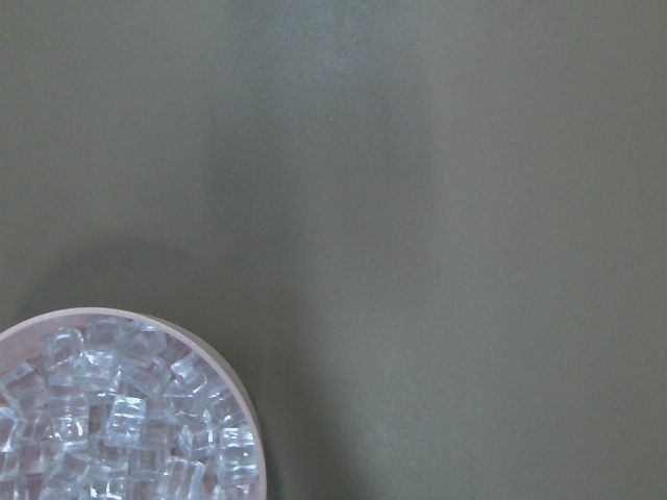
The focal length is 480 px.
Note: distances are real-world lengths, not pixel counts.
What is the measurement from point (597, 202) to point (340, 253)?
19.7 cm

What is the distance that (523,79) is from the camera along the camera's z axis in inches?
14.29

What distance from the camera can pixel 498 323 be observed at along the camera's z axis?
0.363 metres

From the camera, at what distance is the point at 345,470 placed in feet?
1.198

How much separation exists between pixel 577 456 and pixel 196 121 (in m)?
0.385

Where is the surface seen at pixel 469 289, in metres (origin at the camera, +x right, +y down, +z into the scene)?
(0.102, 0.031, 0.364)

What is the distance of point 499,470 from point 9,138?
0.456 meters

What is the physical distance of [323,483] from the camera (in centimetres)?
36.6

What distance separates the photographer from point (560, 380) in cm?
36.1

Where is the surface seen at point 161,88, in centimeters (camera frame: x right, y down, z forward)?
(-13.4, -12.4, 37.2)

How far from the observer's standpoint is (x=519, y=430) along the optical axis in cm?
36.2

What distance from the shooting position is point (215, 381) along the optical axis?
0.303 metres

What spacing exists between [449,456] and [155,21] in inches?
15.84

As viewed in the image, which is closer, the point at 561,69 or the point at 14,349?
the point at 14,349

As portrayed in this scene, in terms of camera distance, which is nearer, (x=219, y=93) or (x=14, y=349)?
(x=14, y=349)

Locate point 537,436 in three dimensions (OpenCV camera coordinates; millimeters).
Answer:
(152, 142, 361)

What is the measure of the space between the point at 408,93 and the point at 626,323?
0.239m

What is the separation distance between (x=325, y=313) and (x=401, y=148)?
0.453 ft

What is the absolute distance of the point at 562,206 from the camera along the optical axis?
36.2 cm

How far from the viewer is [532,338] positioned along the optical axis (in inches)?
14.25

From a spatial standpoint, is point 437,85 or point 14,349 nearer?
point 14,349
